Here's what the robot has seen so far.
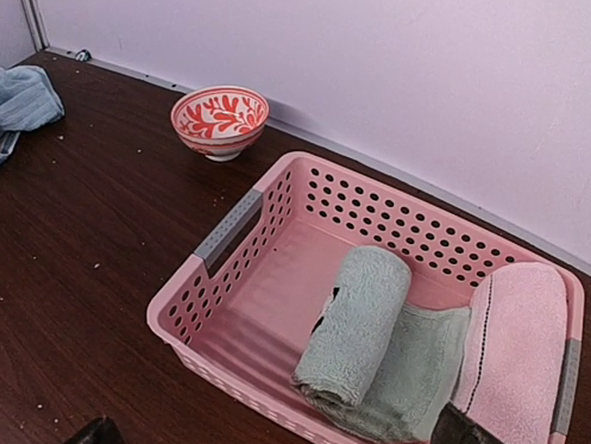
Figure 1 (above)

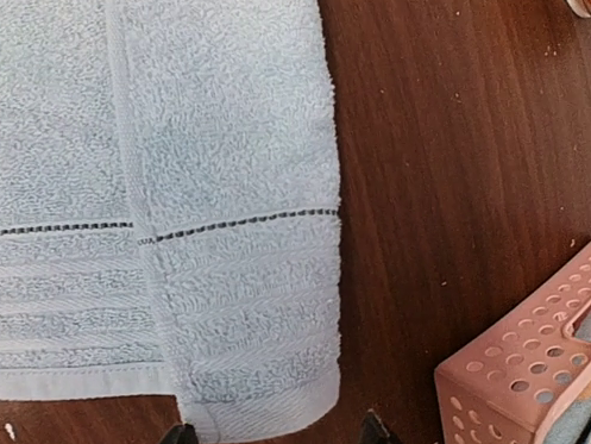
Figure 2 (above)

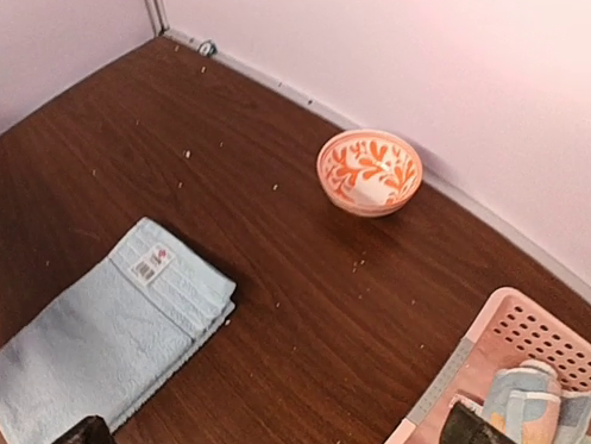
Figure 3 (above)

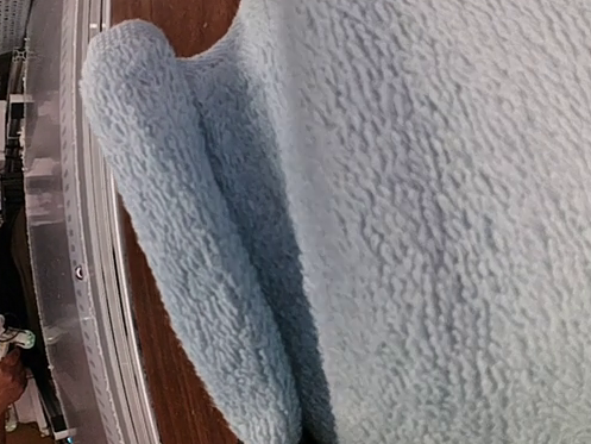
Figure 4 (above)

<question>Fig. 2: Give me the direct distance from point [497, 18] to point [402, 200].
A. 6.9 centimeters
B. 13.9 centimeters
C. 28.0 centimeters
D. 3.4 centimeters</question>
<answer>B.</answer>
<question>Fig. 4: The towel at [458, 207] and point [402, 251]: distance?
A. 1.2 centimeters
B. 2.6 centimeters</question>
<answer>A.</answer>
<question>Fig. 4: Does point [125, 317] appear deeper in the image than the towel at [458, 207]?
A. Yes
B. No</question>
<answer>A.</answer>
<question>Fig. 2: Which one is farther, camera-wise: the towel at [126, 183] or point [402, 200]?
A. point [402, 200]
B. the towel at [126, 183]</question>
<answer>A.</answer>
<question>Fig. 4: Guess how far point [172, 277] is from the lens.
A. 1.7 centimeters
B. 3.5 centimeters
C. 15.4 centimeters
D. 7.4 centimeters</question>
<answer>D.</answer>
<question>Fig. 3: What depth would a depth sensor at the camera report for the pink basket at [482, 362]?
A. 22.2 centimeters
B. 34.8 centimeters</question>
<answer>B.</answer>
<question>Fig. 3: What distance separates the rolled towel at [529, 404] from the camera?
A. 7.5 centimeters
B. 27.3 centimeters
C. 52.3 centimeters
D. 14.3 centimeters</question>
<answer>B.</answer>
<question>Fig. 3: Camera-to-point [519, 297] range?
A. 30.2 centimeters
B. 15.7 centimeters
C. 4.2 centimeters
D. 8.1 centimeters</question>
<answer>A.</answer>
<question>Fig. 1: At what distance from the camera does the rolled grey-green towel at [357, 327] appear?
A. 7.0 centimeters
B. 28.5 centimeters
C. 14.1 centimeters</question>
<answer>B.</answer>
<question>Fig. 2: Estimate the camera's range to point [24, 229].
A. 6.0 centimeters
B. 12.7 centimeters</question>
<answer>B.</answer>
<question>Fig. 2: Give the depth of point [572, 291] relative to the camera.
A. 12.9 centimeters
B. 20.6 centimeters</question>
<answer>B.</answer>
